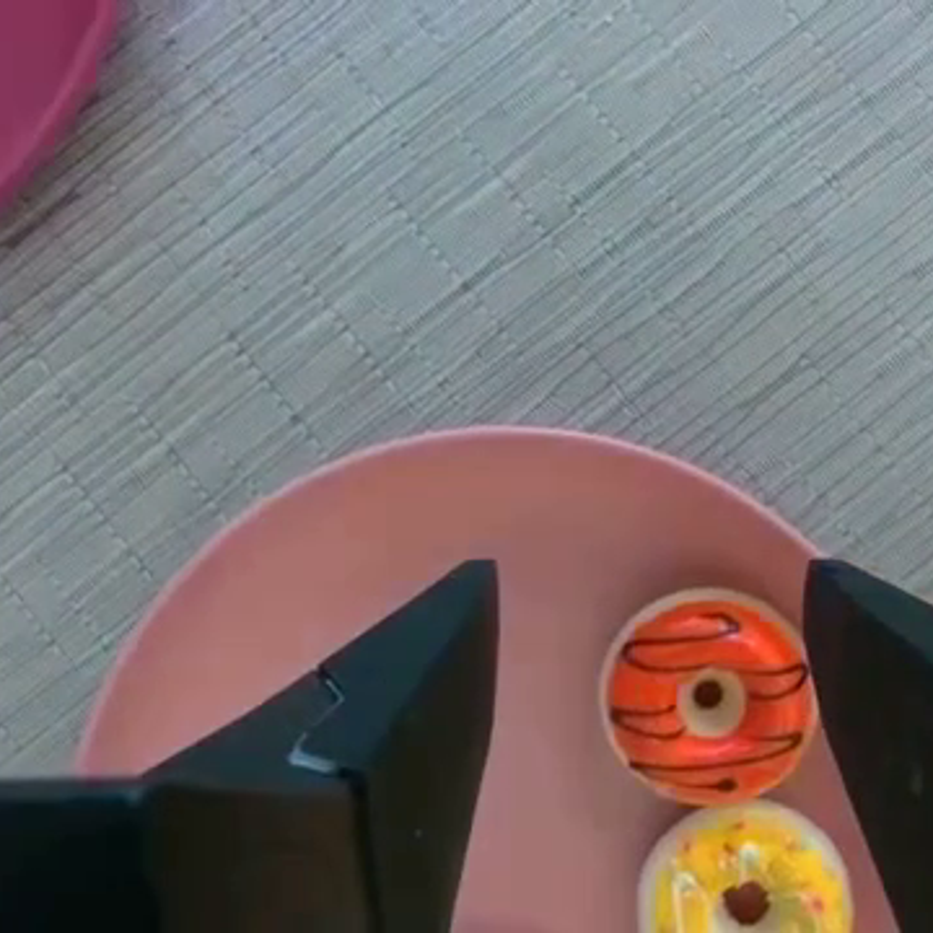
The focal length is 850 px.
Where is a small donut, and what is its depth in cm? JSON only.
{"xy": [706, 682], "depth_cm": 19.7}
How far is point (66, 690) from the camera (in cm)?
21.4
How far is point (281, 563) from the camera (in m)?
0.20
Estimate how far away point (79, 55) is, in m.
0.20
